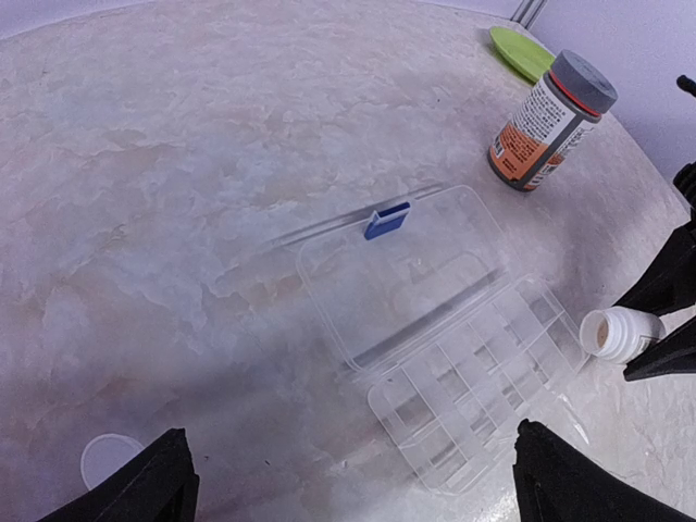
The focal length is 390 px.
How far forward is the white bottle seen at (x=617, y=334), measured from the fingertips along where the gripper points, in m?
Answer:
Along the tool axis, the white bottle seen at (x=617, y=334) sits beyond the tool tip by 0.072 meters.
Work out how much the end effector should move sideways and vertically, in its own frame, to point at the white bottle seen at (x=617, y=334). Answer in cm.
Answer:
To line the gripper up with the white bottle seen at (x=617, y=334) in its own frame, it should move 14.3 centimeters right and 2.3 centimeters down.
